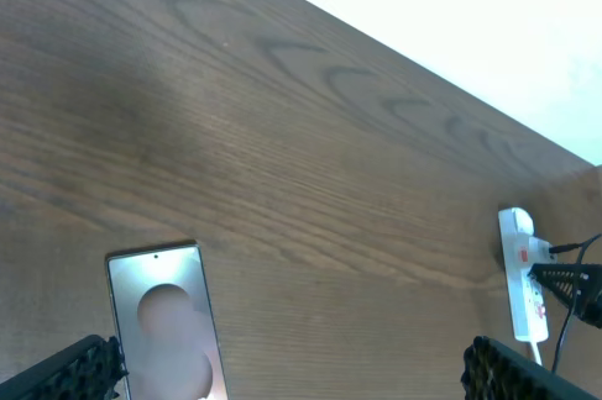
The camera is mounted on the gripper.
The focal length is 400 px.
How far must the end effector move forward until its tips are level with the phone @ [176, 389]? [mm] 156 mm
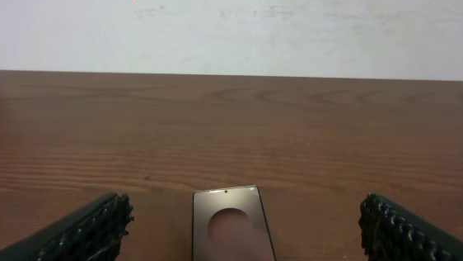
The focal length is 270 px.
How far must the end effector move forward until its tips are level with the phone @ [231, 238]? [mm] 113 mm
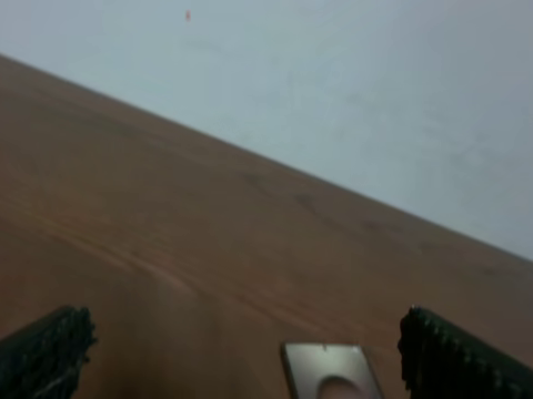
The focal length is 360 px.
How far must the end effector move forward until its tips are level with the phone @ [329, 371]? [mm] 126 mm
